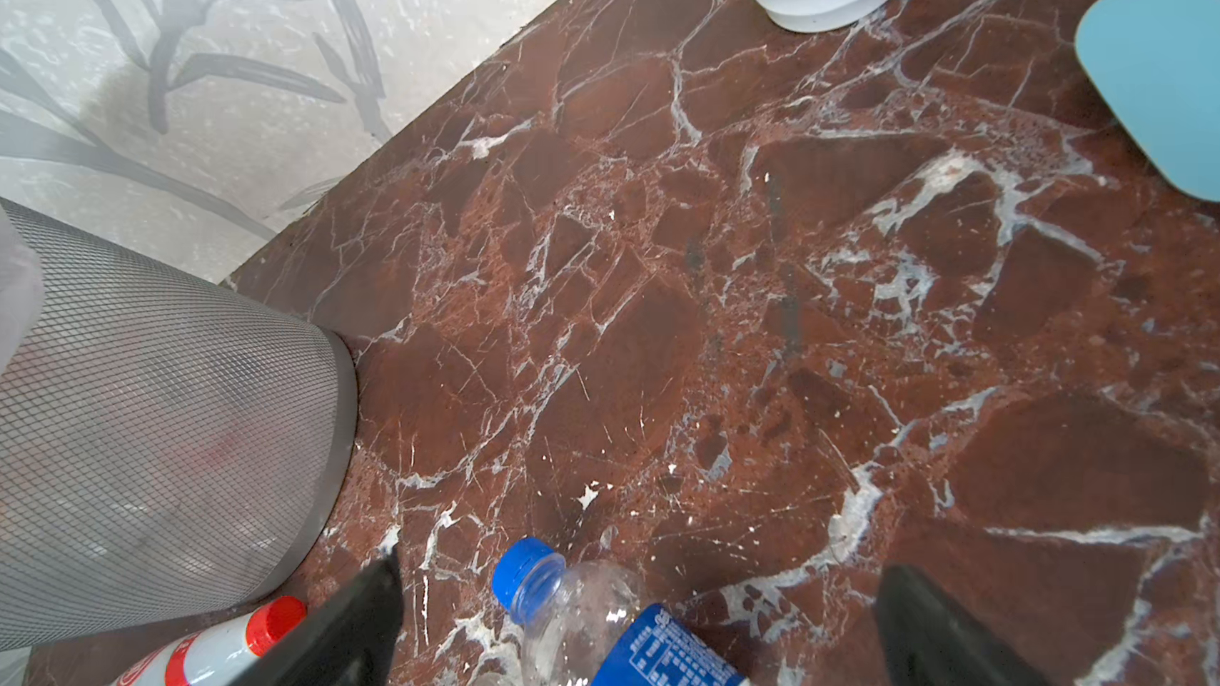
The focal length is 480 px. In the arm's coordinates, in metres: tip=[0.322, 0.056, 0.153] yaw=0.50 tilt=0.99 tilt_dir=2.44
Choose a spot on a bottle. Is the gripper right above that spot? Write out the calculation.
Bottle: at (618, 670)
Spot straight below the gripper: (786, 561)
Offset right in the image ~ -0.052 m
Offset up in the image ~ -0.032 m
Image right, in the arm's axes = (cos(yaw), sin(yaw)) = (cos(0.50), sin(0.50)) = (0.878, 0.479)
Image up, in the arm's axes = (-sin(yaw), cos(yaw)) = (-0.479, 0.878)
Move = offset right * image right + offset up * image up = -0.052 * (0.878, 0.479) + (-0.032) * (-0.479, 0.878) = (-0.030, -0.053) m
New position = tip + move = (0.322, 0.056) + (-0.030, -0.053) = (0.292, 0.003) m
Distance to move = sqrt((-0.030)**2 + (-0.053)**2) = 0.061 m
Lined up (within 0.02 m)? 0.061 >= 0.02, so no
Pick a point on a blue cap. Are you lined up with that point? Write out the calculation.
Blue cap: at (528, 551)
Spot straight below the gripper: (786, 561)
Offset right in the image ~ -0.109 m
Offset up in the image ~ 0.005 m
Image right, in the arm's axes = (cos(yaw), sin(yaw)) = (cos(0.50), sin(0.50)) = (0.878, 0.479)
Image up, in the arm's axes = (-sin(yaw), cos(yaw)) = (-0.479, 0.878)
Move = offset right * image right + offset up * image up = -0.109 * (0.878, 0.479) + 0.005 * (-0.479, 0.878) = (-0.098, -0.048) m
New position = tip + move = (0.322, 0.056) + (-0.098, -0.048) = (0.224, 0.008) m
Distance to move = sqrt((-0.098)**2 + (-0.048)**2) = 0.109 m
Lined up (within 0.02 m)? 0.109 >= 0.02, so no
